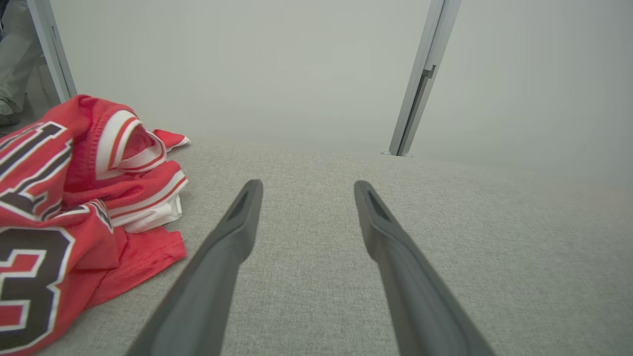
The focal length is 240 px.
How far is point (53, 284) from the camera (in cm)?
13.4
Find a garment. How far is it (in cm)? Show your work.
Location: (91, 182)
Edge pixels: (93, 98), (93, 305)
Size in the image = 305 - 98 = 207 px
Actual size: about 15.7 cm
Depth = focal length * actual size / size in the image = 240 * 15.7 / 207 = 18.2 cm
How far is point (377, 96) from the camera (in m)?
0.670
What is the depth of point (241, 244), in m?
0.079
